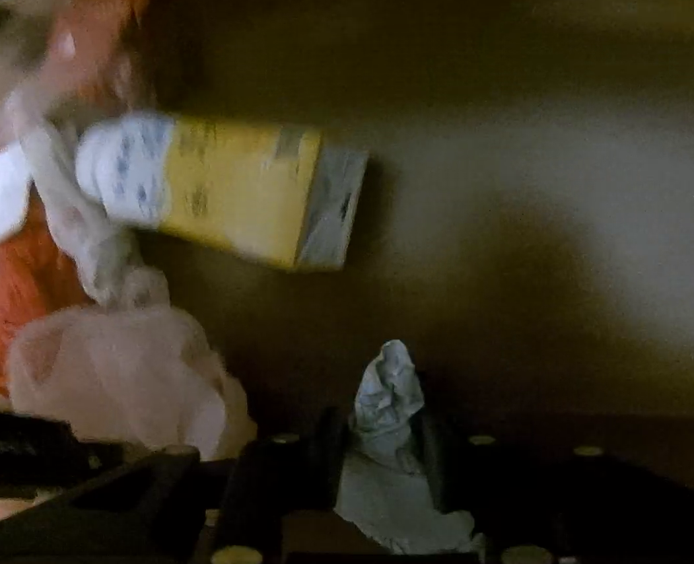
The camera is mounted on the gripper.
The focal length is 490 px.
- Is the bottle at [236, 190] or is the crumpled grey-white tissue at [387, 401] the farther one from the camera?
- the bottle
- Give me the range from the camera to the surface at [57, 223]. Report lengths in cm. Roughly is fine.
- around 21 cm
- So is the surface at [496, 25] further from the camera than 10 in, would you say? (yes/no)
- no
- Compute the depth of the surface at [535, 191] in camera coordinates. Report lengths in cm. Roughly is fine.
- around 17 cm
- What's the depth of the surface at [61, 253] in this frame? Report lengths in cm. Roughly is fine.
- around 22 cm
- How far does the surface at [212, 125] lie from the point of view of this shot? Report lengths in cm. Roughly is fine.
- around 16 cm
